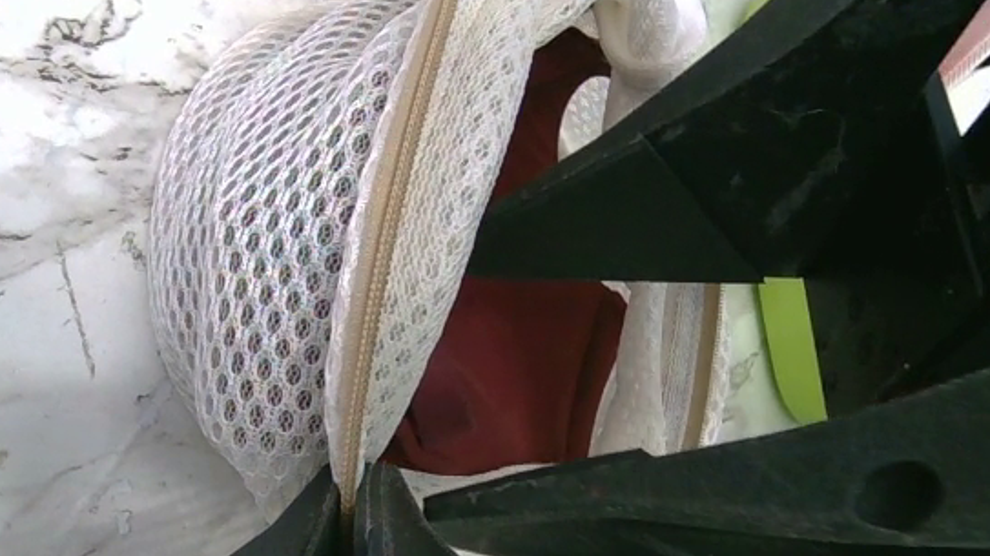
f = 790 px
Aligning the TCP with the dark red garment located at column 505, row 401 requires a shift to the right.
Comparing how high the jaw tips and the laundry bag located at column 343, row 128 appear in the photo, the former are lower.
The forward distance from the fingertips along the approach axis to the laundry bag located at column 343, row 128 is 33 mm.
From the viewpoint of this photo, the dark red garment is 228 mm away.
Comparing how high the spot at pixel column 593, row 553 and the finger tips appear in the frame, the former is lower.
